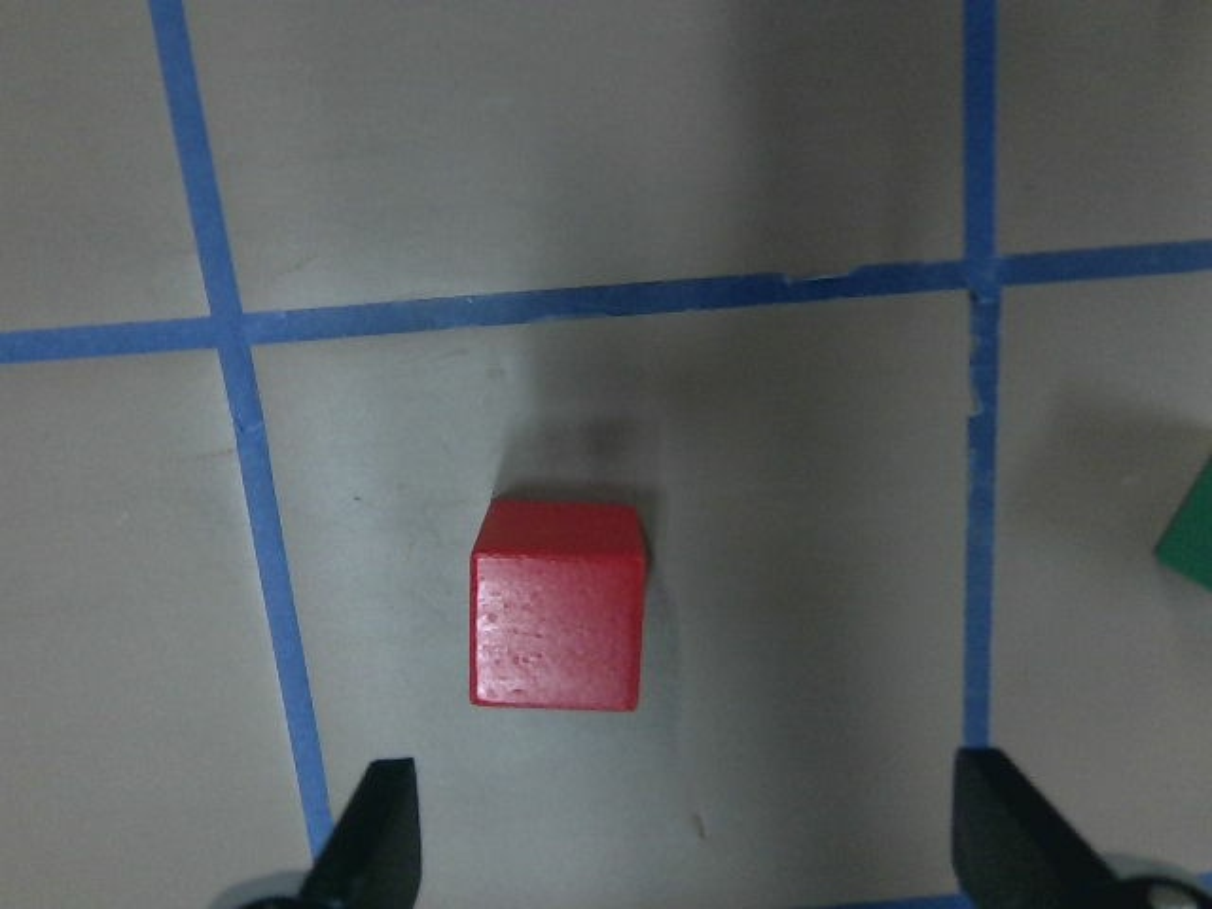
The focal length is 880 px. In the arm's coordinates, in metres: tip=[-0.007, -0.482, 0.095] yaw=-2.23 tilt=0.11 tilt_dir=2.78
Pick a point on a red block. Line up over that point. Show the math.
Red block: pixel (559, 629)
Where the gripper would land: (648, 599)
Error right in the picture: about -0.024 m
Error up in the picture: about -0.008 m
Picture right, in the arm's axes = (cos(yaw), sin(yaw)) = (cos(-2.23), sin(-2.23)) = (-0.612, -0.790)
Picture up, in the arm's axes = (-sin(yaw), cos(yaw)) = (0.790, -0.612)
Move = error right * picture right + error up * picture up = -0.024 * (-0.612, -0.790) + (-0.008) * (0.790, -0.612) = (0.008, 0.024) m
Target = tip + move = (-0.007, -0.482) + (0.008, 0.024) = (0.001, -0.458) m
Distance to move = sqrt(0.008^2 + 0.024^2) = 0.025 m
Lined up to begin with (within 0.02 m)? 0.025 >= 0.02, so no
